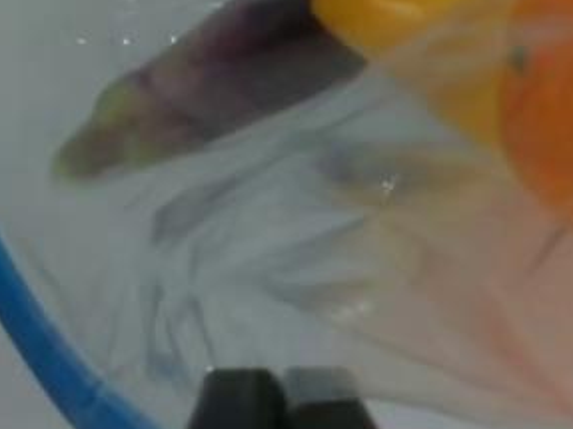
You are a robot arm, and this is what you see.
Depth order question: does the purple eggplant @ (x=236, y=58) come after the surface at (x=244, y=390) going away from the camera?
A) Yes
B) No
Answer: A
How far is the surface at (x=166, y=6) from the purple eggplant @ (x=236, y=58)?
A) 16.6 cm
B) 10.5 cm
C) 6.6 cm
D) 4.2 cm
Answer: C
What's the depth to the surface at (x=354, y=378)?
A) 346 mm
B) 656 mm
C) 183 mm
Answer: A
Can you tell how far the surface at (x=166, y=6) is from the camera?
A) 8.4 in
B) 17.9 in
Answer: B
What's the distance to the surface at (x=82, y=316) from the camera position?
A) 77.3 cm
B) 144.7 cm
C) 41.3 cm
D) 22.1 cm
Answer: C
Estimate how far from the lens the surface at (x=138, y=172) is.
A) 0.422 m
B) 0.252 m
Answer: A
